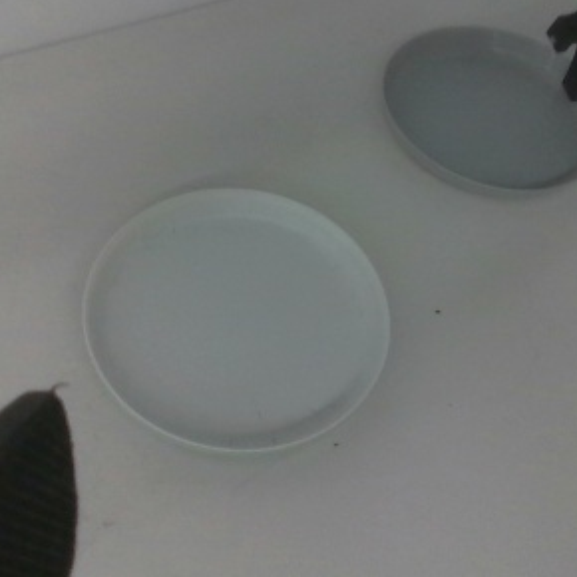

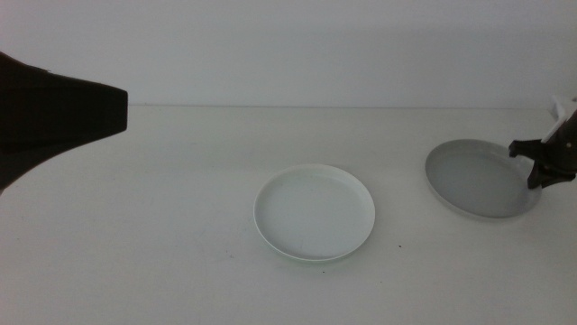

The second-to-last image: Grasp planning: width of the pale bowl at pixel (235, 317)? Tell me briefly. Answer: The width of the pale bowl at pixel (235, 317) is 19.2 cm.
